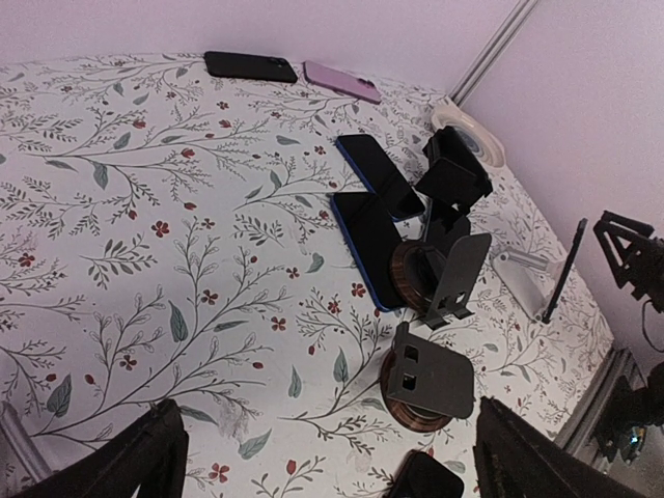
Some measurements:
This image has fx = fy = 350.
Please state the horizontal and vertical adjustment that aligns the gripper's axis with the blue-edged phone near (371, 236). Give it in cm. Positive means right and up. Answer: [4.6, -7.1]
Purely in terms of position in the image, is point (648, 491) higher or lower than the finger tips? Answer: lower
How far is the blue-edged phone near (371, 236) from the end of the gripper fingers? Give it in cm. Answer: 30.2
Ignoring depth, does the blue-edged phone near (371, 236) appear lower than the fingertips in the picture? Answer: no
